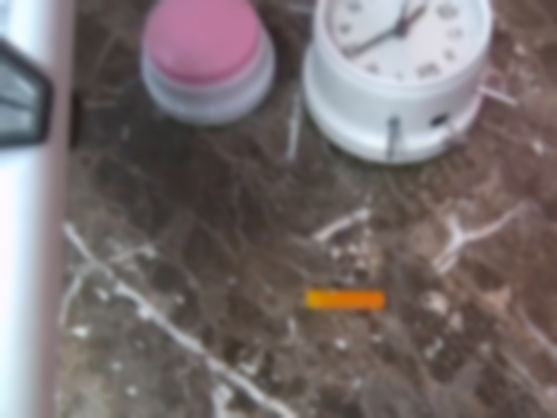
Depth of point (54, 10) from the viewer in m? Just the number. 0.141
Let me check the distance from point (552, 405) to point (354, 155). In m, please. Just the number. 0.178
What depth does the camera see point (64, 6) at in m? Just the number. 0.144
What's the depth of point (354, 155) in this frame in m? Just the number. 0.329
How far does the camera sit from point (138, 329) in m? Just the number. 0.281
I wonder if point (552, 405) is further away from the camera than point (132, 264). No
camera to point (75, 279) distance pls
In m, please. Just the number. 0.300
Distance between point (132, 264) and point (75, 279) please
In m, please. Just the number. 0.033
